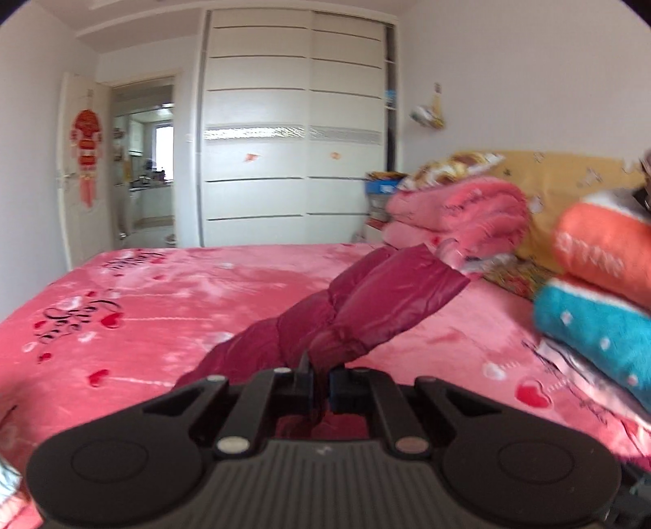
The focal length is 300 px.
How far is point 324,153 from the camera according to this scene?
204.6 cm

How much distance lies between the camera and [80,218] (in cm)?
178.1

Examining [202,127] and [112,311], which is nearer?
[112,311]

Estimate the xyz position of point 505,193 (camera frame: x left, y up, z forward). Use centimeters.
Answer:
(-65.9, 33.6, 92.6)

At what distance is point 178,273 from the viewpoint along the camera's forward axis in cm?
93.5

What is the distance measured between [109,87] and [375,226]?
8.732 feet

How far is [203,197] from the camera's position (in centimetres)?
202.8

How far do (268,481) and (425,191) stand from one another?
1.215m

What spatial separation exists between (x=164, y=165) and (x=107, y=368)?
3089mm

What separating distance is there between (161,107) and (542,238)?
10.205 feet

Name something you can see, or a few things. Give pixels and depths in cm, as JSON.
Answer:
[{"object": "pink folded quilt", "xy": [455, 211], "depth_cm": 92.8}, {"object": "white sliding wardrobe", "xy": [293, 134], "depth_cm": 196.4}, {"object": "pink heart-printed bedspread", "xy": [171, 309], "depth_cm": 67.0}]

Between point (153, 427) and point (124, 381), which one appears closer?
point (153, 427)

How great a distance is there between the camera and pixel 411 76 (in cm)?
175.2

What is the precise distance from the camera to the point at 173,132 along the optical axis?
2.071m

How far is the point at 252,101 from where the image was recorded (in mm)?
1832

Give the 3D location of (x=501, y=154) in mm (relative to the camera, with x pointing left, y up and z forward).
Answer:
(-788, 588, 1089)

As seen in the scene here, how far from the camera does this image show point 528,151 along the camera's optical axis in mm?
950

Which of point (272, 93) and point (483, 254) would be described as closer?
point (483, 254)
